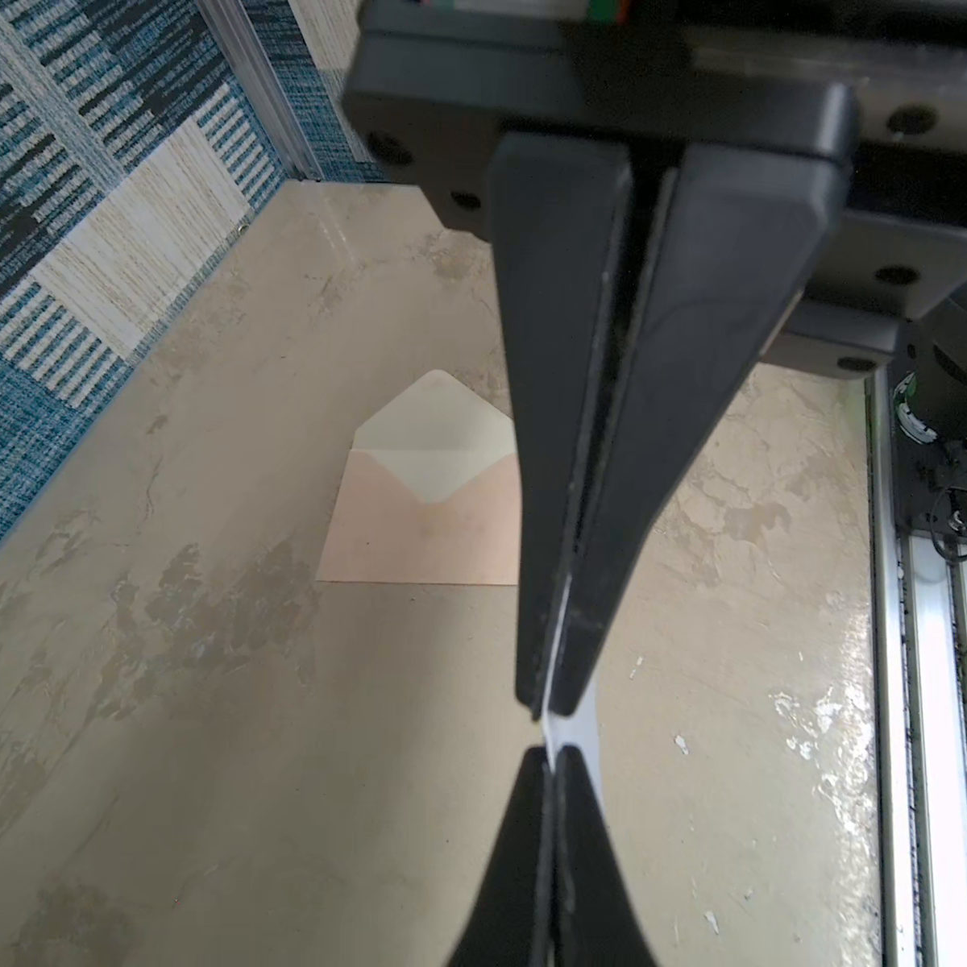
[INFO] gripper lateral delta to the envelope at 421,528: 10.1 centimeters to the left
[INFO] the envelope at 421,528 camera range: 43.3 centimeters
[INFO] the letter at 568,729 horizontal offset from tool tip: 0.3 centimeters to the right
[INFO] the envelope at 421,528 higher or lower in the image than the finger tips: higher
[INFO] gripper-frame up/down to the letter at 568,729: 1.0 centimeters up
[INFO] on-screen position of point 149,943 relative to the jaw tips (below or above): below
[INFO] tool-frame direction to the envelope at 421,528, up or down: down
